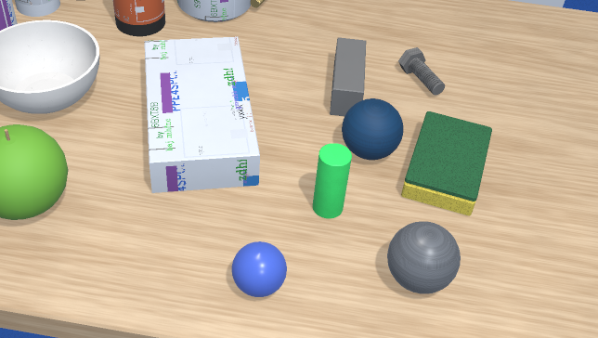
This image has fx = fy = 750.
Euclidean the box at pixel (199, 115)–the ball at pixel (372, 129) - 15.6 cm
depth gap the spot at (463, 89) vs the box at pixel (199, 115) - 11.6 cm
distance camera to the bowl at pixel (39, 65) - 75.5 cm
depth at the ball at pixel (372, 129) - 66.7 cm
camera-to-spot at (48, 175) distance - 59.4 cm
estimated depth of the spot at (5, 5) - 74.7 cm
the spot at (5, 5)–the bowl at pixel (39, 65) distance - 6.8 cm
